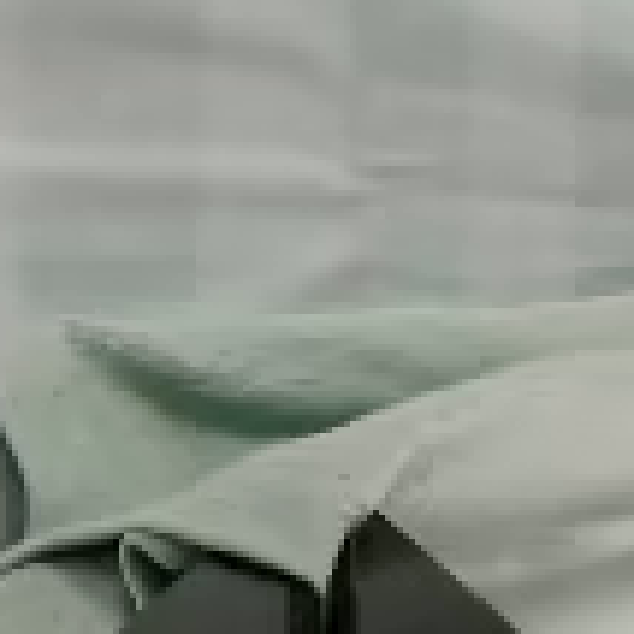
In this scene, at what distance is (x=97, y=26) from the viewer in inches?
10.35

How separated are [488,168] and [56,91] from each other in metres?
0.116

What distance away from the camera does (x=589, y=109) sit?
1.176ft

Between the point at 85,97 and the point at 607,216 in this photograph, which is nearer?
the point at 85,97

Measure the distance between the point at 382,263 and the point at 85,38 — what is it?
0.085 metres

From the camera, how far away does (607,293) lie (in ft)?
1.203

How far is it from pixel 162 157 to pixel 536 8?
0.117 meters

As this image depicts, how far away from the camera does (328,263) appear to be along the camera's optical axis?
0.301 meters

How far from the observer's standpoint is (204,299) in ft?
0.916

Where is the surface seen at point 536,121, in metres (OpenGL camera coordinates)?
(0.053, 0.047, -0.345)

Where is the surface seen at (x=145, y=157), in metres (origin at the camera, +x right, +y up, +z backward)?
(-0.032, 0.030, -0.270)

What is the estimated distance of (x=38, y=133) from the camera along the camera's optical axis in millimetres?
256

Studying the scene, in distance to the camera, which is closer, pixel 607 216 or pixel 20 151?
pixel 20 151

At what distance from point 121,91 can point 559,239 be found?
0.130 metres

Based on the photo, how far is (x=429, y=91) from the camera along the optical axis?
321 millimetres

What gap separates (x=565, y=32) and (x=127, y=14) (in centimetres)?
13.0

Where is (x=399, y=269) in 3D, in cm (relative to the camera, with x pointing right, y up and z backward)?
(1.8, 1.0, -31.5)

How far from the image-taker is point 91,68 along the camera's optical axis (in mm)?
263

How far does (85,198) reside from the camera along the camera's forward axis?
262 millimetres

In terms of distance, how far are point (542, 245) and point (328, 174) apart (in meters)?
0.071
